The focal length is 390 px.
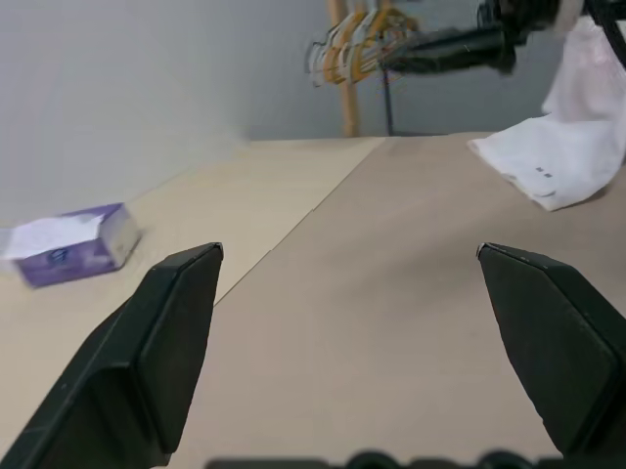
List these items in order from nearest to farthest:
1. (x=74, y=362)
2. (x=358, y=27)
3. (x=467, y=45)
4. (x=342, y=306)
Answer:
(x=74, y=362)
(x=467, y=45)
(x=342, y=306)
(x=358, y=27)

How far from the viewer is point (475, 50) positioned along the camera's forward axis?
0.237 m

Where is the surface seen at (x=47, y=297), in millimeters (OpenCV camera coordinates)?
(-317, 73, 455)

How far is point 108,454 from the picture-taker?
0.061 m

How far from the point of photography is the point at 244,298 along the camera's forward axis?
377 millimetres

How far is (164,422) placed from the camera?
6.7 cm

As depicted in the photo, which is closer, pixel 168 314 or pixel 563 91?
pixel 168 314

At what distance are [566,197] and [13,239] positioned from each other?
659mm

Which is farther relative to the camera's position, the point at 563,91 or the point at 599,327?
the point at 563,91

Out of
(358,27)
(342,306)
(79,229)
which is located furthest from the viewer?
(358,27)

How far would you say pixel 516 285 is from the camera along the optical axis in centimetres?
8.8

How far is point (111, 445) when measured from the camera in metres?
0.061

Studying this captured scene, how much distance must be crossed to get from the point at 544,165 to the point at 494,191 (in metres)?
0.102

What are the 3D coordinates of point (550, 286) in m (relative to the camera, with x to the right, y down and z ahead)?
(0.046, 0.010, 0.074)

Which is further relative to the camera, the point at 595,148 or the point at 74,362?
the point at 595,148

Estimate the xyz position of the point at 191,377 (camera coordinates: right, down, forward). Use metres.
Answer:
(-0.025, 0.029, 0.078)

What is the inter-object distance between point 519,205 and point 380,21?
44.5 centimetres

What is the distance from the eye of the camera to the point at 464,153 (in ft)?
2.042

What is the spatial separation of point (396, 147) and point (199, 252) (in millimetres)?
676

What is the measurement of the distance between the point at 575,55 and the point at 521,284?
0.650 metres

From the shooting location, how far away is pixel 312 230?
48.1 cm

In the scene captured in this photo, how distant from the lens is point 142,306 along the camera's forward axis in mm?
68
